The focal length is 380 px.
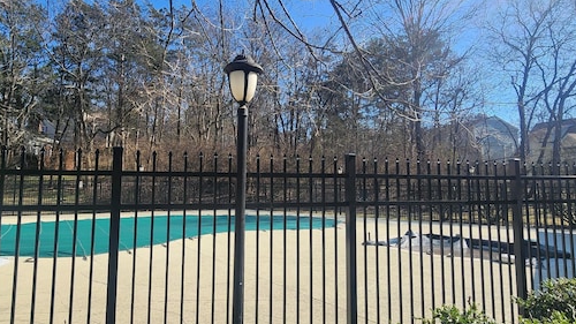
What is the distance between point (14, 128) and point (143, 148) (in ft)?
26.7

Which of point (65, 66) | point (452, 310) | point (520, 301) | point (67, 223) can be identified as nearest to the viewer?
point (452, 310)

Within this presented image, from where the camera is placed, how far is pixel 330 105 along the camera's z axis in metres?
18.9

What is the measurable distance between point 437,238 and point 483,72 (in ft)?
49.8

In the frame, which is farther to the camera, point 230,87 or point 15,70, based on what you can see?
point 15,70

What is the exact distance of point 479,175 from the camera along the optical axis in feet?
13.0

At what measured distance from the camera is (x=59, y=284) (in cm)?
586

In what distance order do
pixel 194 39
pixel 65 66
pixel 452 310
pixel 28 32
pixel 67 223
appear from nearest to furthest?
pixel 452 310
pixel 194 39
pixel 67 223
pixel 28 32
pixel 65 66

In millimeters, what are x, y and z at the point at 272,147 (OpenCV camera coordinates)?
(-866, -804, 19968)

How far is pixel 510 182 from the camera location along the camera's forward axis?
168 inches

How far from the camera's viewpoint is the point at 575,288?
3323 millimetres

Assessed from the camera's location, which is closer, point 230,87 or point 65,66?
point 230,87

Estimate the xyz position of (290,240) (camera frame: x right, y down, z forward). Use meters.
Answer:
(0.05, 2.25, 10.97)

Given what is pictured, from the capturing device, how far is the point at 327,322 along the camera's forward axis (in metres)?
4.58

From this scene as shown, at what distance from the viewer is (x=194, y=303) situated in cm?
514

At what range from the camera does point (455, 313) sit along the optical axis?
2.61 meters

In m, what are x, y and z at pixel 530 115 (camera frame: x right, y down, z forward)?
(15.40, -2.98, 25.43)

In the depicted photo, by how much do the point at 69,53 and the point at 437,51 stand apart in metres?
20.4

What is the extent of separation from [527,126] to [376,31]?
78.1 ft

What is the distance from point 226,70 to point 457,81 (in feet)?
72.9

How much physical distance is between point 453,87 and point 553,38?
666cm

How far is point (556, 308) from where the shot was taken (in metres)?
3.16
